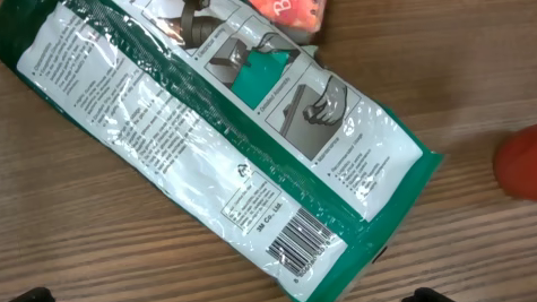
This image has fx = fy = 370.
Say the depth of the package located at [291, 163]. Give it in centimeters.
22.5

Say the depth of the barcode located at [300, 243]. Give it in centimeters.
23.2

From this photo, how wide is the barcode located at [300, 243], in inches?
1.4

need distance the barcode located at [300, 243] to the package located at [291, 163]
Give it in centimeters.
5.1

